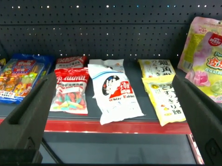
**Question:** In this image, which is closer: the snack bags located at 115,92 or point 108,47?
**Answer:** The snack bags located at 115,92.

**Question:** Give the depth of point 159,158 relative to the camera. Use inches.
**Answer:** 30.0 inches.

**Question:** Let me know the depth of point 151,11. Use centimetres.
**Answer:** 51.2 centimetres.

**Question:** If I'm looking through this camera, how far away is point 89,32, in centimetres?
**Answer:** 56.2 centimetres.

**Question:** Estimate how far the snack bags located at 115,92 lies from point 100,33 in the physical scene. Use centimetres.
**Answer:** 23.7 centimetres.

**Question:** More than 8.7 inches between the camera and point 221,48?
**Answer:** Yes.

